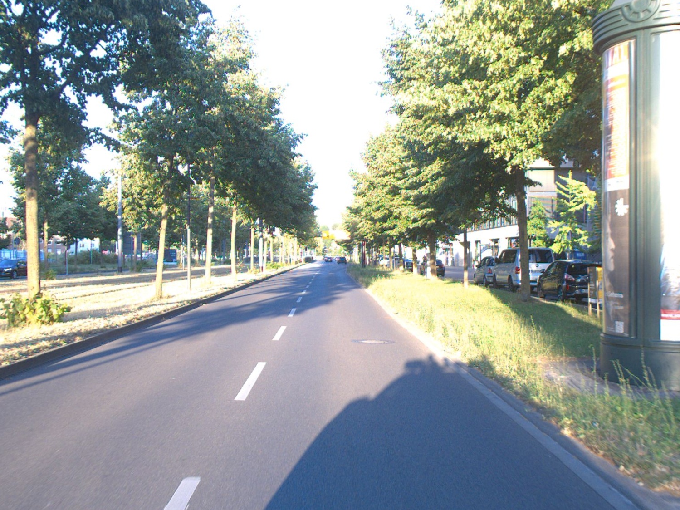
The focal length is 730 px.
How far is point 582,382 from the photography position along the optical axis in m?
8.92

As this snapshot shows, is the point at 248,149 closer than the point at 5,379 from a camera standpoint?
No

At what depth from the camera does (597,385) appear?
8.56 m

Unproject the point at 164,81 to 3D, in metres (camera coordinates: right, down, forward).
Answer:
(-3.77, -3.55, 15.74)

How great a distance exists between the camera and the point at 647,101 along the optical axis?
8.25 meters

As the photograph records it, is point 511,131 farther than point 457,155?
No

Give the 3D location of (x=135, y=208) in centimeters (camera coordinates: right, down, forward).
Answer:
(-1704, -369, 6094)

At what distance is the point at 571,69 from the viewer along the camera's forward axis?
13.3m

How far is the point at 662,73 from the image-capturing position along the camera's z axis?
7.93 m

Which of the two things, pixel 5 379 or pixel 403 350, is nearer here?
pixel 5 379

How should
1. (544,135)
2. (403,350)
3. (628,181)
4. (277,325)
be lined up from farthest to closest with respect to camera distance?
(277,325) > (544,135) > (403,350) > (628,181)

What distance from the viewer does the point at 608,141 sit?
30.3ft

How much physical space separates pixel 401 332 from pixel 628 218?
25.7ft

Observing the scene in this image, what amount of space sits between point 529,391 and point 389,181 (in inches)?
1280

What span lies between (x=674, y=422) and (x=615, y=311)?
2.76 metres

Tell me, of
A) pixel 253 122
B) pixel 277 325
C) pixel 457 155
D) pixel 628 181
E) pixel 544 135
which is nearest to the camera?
pixel 628 181

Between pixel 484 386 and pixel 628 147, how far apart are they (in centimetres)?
327

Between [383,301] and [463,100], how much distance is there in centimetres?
1324

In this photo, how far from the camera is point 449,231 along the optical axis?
4125cm

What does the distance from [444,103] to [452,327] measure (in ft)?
13.9

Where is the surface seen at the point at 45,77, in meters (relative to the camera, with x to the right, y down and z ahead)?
(-5.88, -3.38, 14.60)

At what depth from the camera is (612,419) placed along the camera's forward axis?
630 centimetres

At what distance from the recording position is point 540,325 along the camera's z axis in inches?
647
